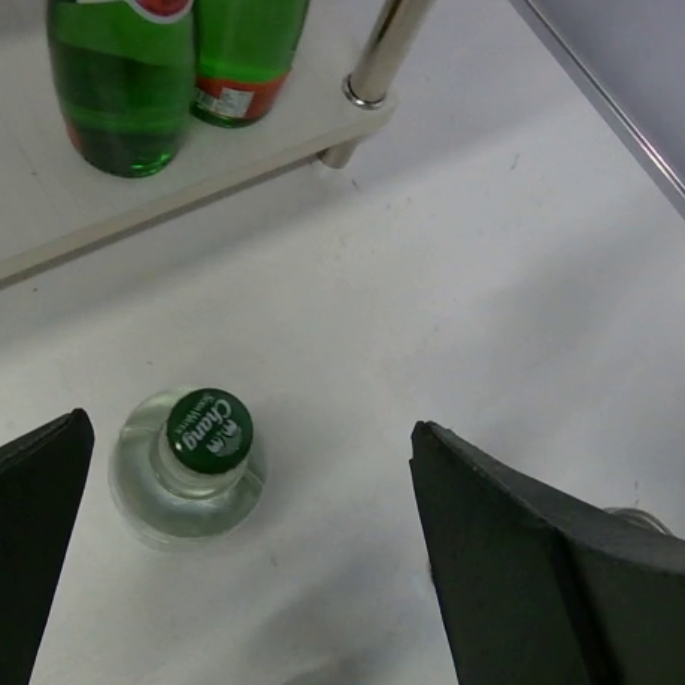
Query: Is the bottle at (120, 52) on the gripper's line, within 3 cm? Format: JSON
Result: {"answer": false}
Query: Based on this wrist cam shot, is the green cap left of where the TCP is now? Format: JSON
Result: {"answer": true}
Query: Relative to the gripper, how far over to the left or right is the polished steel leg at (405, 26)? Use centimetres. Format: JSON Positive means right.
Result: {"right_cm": 7.6}
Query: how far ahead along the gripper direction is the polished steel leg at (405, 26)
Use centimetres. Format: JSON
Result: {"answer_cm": 27.0}
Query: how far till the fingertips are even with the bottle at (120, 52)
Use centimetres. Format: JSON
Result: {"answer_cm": 16.6}
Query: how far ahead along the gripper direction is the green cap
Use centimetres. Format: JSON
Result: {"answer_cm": 1.5}
